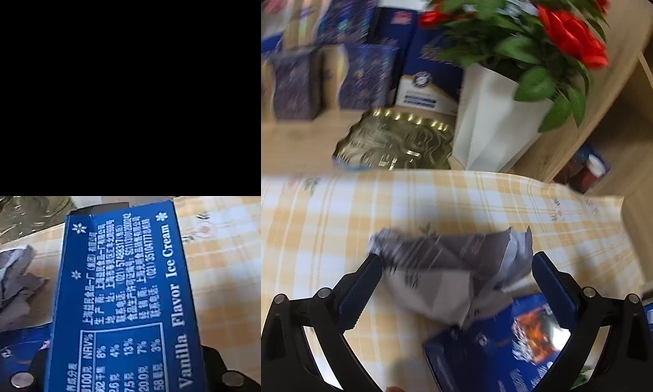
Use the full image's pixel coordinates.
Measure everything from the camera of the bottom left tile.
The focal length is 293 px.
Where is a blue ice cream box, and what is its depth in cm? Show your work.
Pixel: (127, 329)
Endpoints: (51, 336), (197, 321)
Size in pixels = sqrt((197 - 51)^2 + (336 - 321)^2) = 147 px
Actual size: about 4.5 cm
Depth = focal length * actual size / size in pixels = 293 * 4.5 / 147 = 9.0 cm
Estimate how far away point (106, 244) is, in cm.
11.2
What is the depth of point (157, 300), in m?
0.092
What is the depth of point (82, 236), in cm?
11.7
